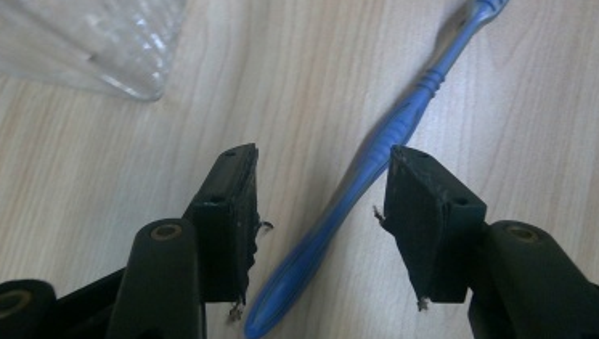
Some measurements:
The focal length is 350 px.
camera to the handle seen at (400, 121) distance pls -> Estimated at 0.137 m.
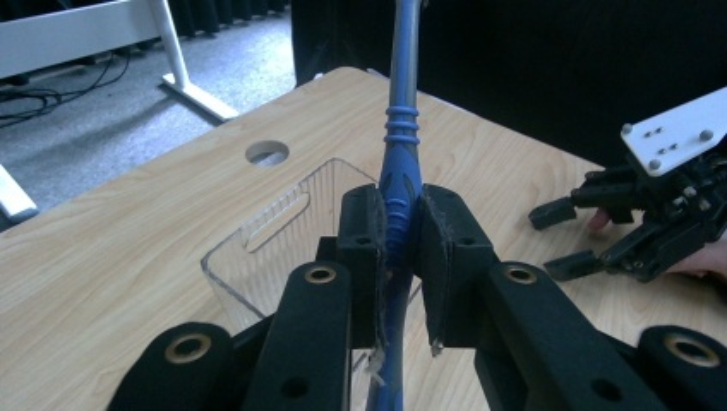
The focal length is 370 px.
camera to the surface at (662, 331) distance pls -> Estimated at 0.059 m.
